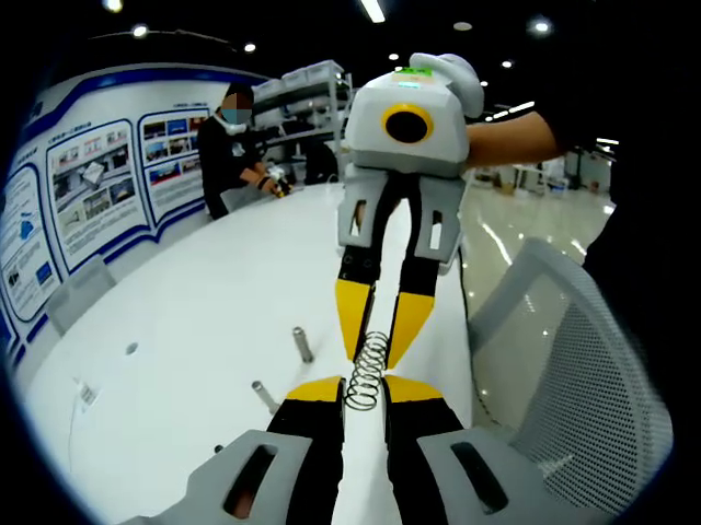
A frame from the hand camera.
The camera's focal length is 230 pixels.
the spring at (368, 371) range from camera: 5.0 inches
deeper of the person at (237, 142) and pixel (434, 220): the person at (237, 142)
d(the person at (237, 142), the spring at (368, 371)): 63.0 inches
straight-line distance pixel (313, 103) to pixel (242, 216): 94.5 inches
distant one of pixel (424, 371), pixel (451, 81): pixel (424, 371)
